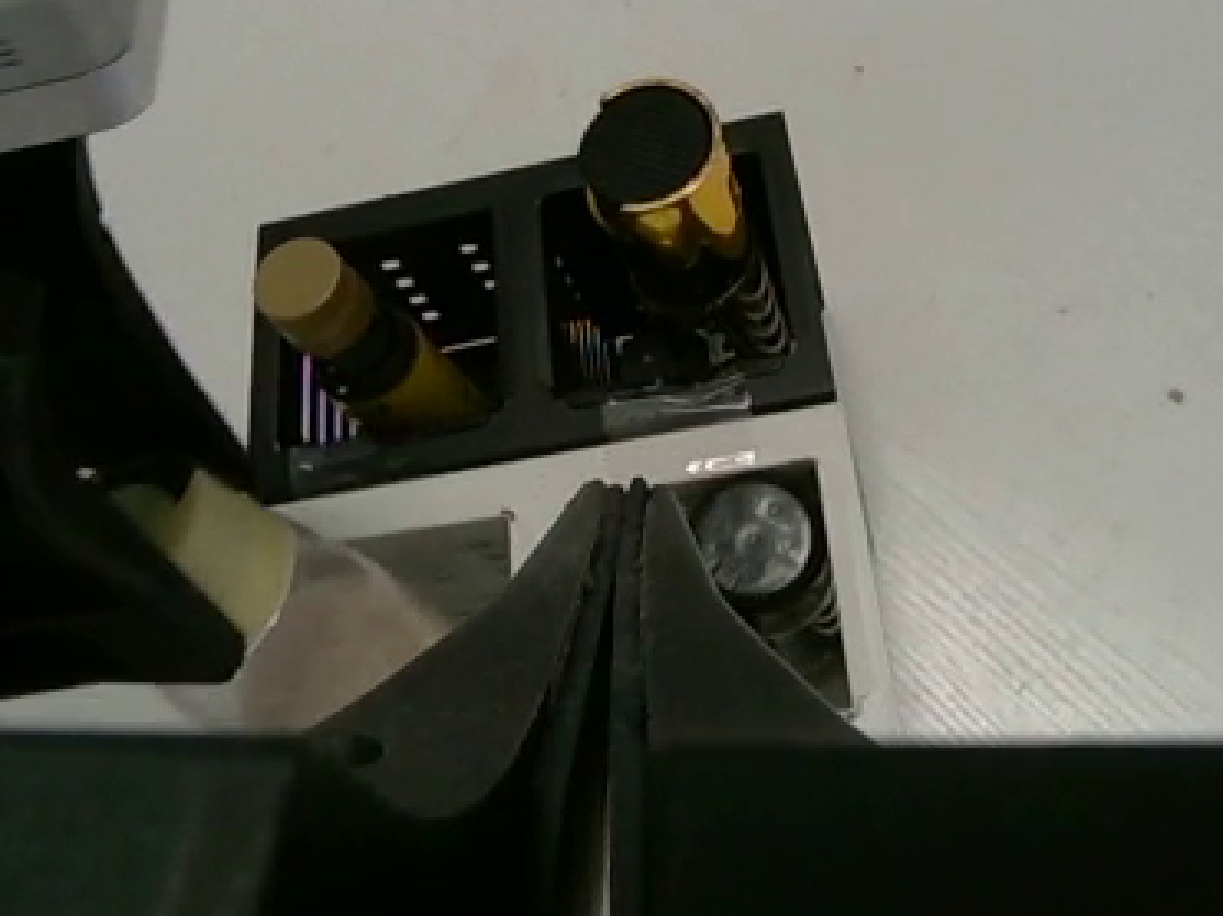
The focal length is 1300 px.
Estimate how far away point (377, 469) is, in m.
0.401
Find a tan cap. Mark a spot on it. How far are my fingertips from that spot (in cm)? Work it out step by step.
Where the fingertips would meet: pixel (628, 515), depth ≈ 14.9 cm
Tan cap: pixel (321, 304), depth ≈ 37.6 cm
Forward = object depth - fingertip depth = 37.6 - 14.9 = 22.7 cm
Right of the fingertips ≈ -9.9 cm
Down from the fingertips ≈ -3.6 cm
Total distance = sqrt(forward^2 + right^2 + down^2) = sqrt(22.7^2 + (-9.9)^2 + (-3.6)^2) = 25.0 cm
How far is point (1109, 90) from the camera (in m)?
0.562
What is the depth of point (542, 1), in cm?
65.3
